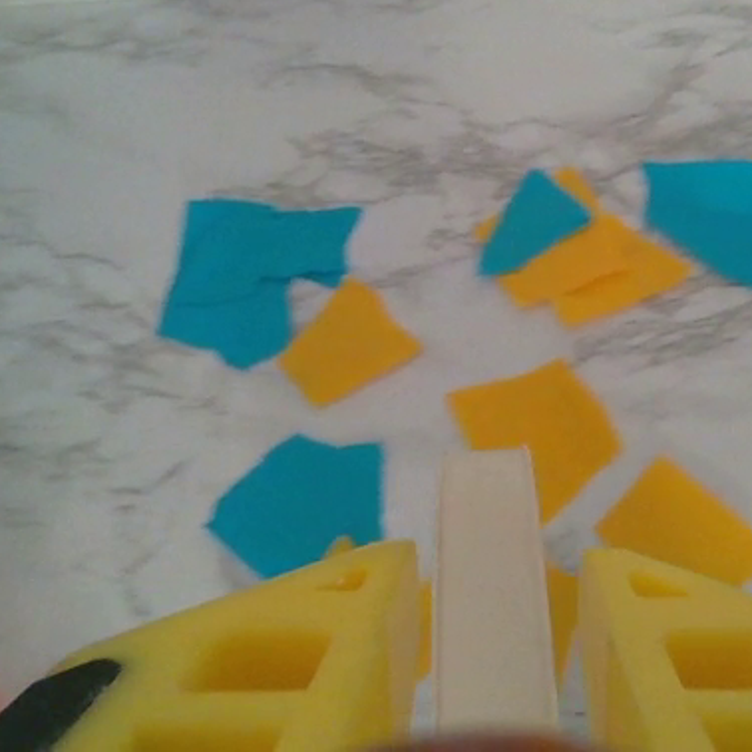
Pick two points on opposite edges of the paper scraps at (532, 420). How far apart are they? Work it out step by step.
Actual size: about 5.5 cm
Endpoints: (494, 382), (590, 477)
Size in the image = sqrt((590 - 494)^2 + (477 - 382)^2) = 135 px
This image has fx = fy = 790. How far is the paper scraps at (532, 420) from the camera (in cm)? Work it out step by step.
Depth = focal length * actual size / size in the image = 790 * 5.5 / 135 = 32.2 cm
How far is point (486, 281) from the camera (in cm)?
35.1
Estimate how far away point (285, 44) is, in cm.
45.1
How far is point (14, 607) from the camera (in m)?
0.285
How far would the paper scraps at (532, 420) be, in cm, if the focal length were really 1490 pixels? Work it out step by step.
Depth = focal length * actual size / size in the image = 1490 * 5.5 / 135 = 60.7 cm
